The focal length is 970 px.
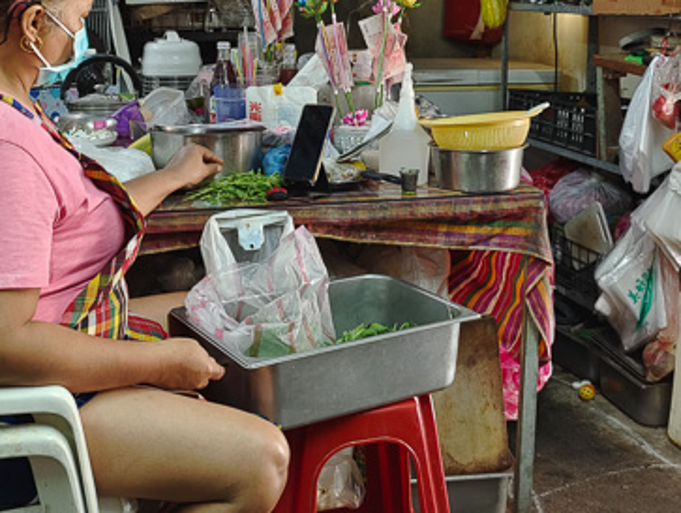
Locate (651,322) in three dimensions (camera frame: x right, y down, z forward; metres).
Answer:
(1.01, 0.21, 3.14)

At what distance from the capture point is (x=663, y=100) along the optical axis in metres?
3.02

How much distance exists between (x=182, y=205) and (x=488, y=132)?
0.73 meters

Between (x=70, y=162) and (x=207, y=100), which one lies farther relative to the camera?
(x=207, y=100)

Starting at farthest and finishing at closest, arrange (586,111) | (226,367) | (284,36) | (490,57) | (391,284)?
(490,57)
(586,111)
(284,36)
(391,284)
(226,367)

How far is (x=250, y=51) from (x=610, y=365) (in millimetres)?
1627

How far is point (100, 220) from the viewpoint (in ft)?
5.73

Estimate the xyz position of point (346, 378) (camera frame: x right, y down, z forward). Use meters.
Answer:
(0.01, 0.22, 1.81)

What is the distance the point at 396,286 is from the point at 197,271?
52cm

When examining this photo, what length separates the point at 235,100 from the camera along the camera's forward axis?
2.70 metres

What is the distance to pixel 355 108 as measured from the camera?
254 centimetres

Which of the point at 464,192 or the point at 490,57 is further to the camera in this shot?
the point at 490,57

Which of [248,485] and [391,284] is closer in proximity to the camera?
[248,485]

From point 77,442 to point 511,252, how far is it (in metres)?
1.19

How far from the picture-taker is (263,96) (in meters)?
2.60

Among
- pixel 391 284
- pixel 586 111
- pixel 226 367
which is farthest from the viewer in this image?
pixel 586 111

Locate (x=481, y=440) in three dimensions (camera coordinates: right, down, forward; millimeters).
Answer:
(361, 461, 2526)

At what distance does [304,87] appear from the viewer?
8.83ft

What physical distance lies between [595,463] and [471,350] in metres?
0.76

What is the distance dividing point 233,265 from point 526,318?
2.71 ft

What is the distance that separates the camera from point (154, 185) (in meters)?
2.17

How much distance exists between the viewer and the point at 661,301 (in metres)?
3.11

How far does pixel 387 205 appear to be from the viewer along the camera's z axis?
7.25ft
